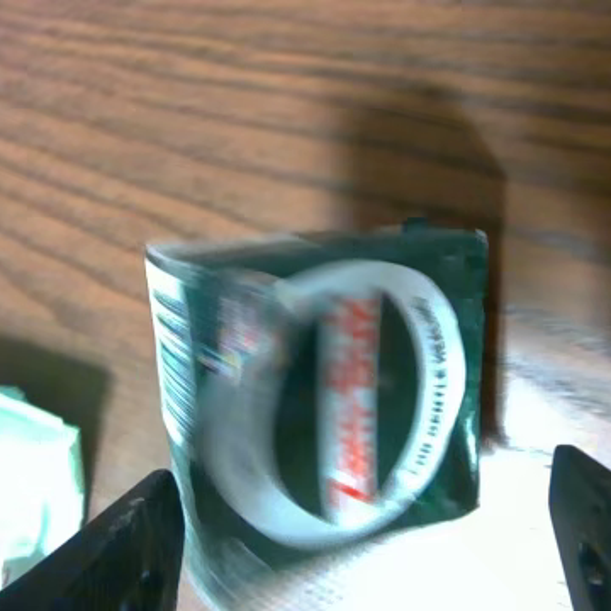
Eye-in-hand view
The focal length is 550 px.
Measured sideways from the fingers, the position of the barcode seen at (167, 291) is 0.030 meters left.
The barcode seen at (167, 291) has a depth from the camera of 0.092 meters.
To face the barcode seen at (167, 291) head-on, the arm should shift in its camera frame up.
